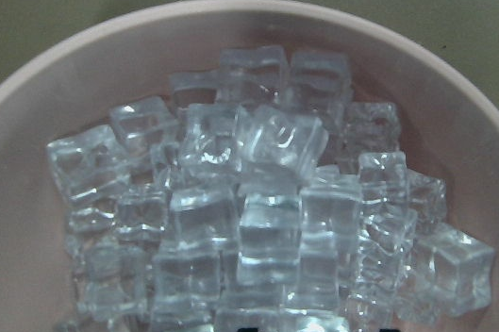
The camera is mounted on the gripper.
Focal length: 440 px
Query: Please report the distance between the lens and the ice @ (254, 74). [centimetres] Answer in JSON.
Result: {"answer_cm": 15.6}
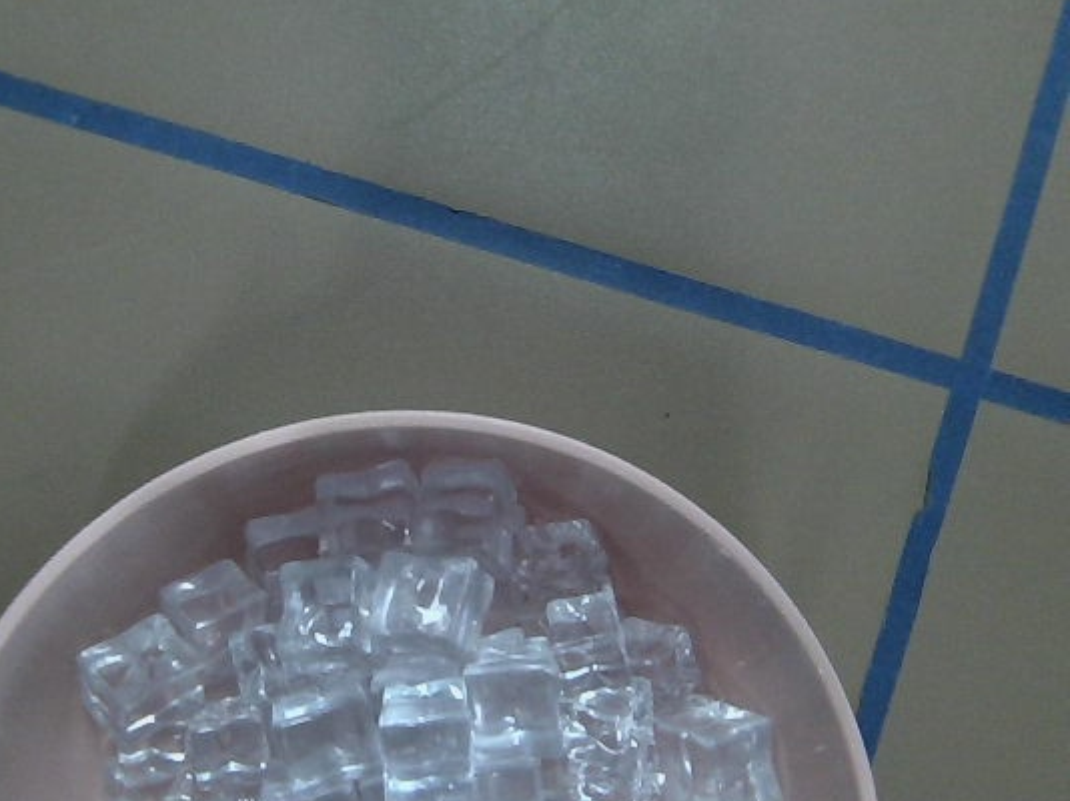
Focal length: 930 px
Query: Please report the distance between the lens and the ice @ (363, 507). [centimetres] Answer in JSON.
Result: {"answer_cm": 22.7}
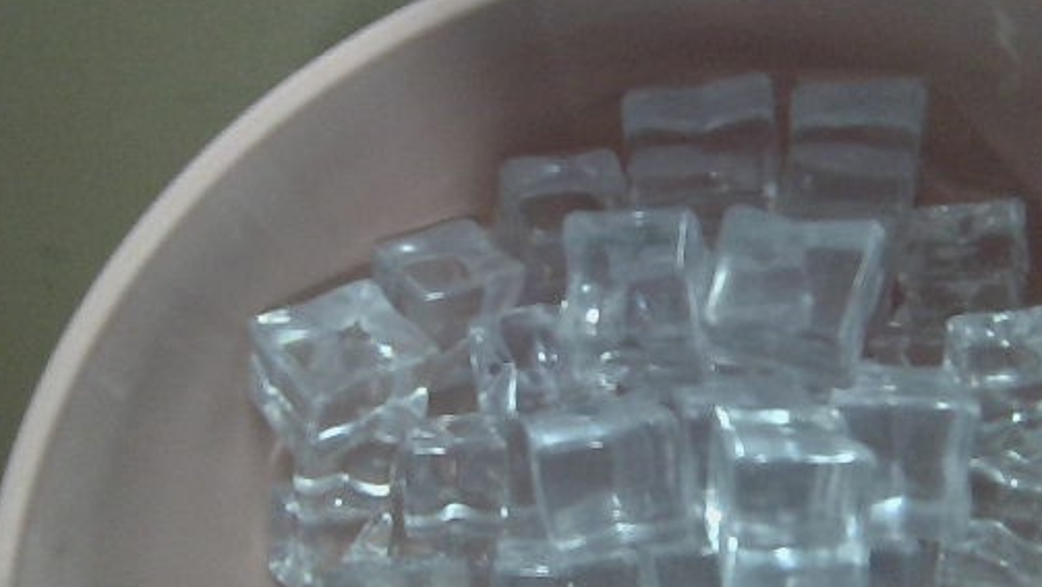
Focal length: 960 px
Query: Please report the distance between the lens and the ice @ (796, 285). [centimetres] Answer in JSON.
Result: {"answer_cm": 15.2}
